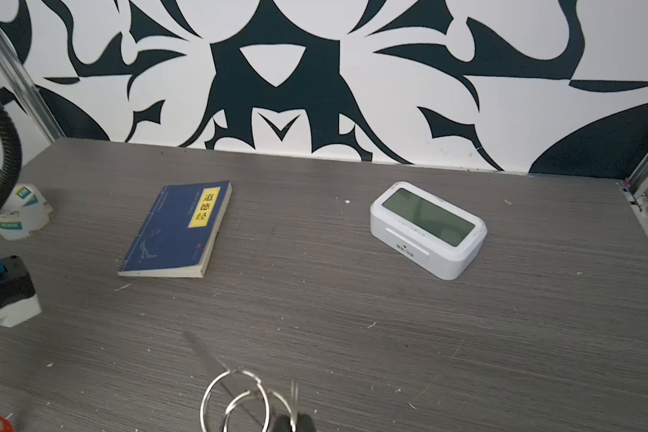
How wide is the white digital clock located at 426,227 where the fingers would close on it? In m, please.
0.084
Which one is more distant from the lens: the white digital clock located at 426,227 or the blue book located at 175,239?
blue book
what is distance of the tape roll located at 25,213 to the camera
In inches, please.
20.8
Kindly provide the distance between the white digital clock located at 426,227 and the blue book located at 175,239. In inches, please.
13.9
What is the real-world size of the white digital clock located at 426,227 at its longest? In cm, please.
13.9
